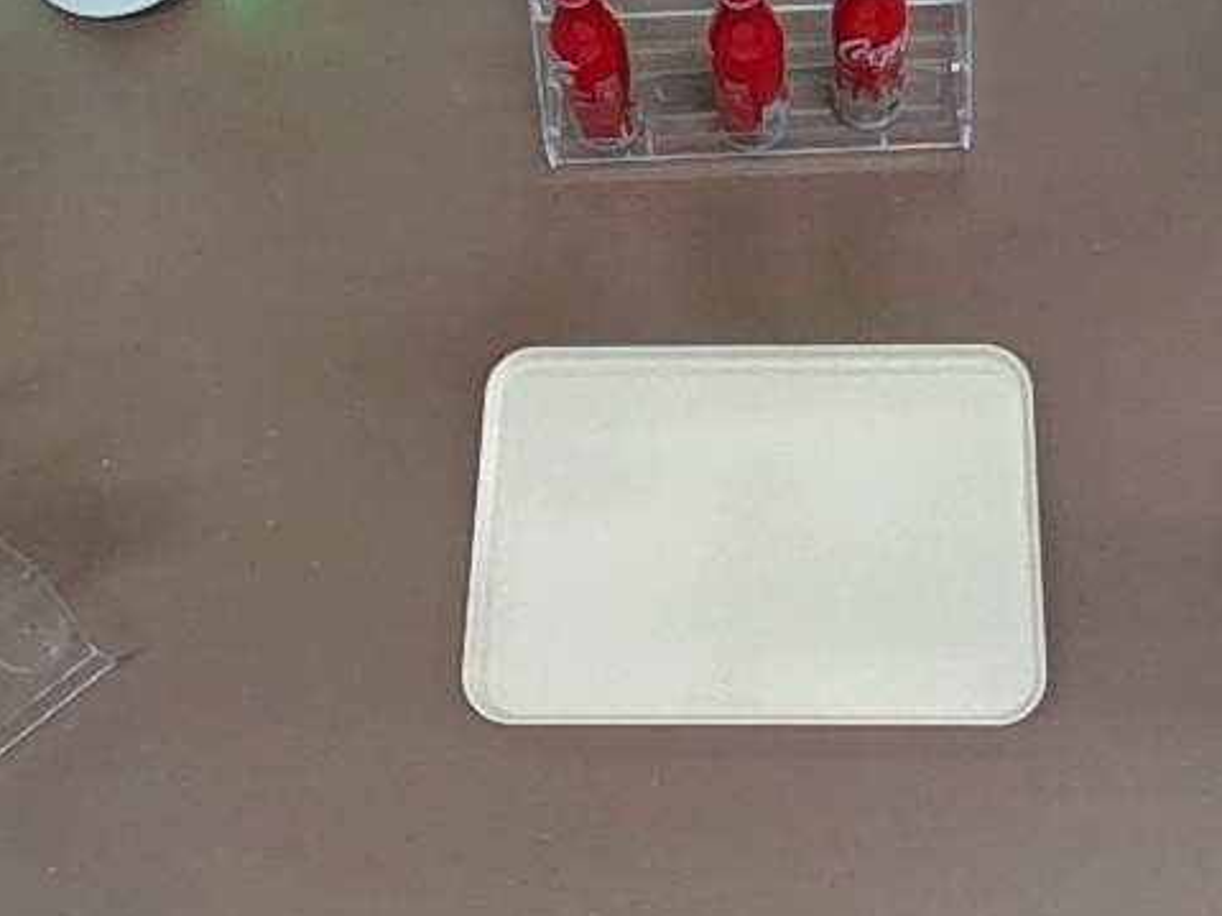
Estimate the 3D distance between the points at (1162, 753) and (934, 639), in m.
0.158
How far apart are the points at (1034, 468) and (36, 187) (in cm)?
76.5
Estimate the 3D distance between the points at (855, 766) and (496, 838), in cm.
23.0
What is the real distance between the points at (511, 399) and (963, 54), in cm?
41.8
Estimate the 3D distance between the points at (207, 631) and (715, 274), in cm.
42.1
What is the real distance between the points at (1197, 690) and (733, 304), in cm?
40.9
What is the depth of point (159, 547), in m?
1.138
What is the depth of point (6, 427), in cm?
118.0
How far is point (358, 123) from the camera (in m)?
1.262
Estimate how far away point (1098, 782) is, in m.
1.051
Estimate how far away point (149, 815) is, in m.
1.069
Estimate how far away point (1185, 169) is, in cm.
121.3
